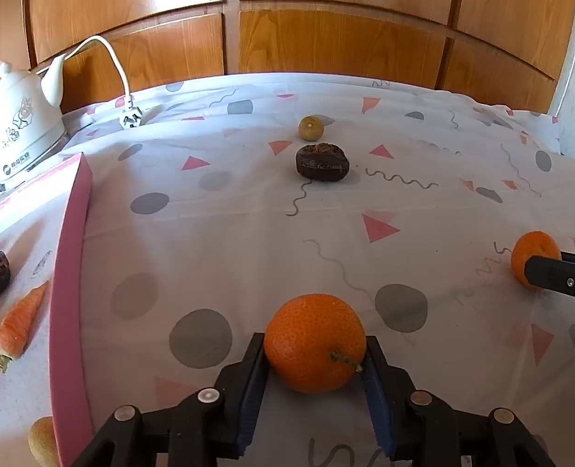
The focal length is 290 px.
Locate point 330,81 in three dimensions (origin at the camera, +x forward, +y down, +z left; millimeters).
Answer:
(415, -251, -64)

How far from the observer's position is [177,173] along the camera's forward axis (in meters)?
0.231

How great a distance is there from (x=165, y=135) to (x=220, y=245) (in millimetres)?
194

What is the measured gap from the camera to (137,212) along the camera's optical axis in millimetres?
192

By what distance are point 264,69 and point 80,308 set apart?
1.421 feet

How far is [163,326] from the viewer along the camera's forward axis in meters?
0.126

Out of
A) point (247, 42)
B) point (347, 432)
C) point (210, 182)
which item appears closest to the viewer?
point (347, 432)

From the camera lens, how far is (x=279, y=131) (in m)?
0.295

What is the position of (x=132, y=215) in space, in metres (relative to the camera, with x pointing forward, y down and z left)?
(0.189, -0.016, 0.116)

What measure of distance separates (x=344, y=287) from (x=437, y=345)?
5.8 cm

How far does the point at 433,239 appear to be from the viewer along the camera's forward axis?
17.8 centimetres

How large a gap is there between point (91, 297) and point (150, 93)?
38.1cm

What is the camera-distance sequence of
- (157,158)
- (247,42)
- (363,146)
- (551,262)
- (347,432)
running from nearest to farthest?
(347,432) < (551,262) < (157,158) < (363,146) < (247,42)

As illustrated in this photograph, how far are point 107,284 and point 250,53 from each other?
411mm

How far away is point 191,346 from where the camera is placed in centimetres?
11.9

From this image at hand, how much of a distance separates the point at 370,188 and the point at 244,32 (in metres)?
0.351

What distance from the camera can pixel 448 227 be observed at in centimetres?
18.9

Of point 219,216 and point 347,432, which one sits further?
point 219,216

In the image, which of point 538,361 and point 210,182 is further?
point 210,182

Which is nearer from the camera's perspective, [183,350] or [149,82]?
[183,350]

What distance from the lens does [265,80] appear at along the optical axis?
404 mm

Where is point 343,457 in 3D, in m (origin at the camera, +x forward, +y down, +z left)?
(0.082, 0.085, -0.020)

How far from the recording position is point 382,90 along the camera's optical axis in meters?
0.408
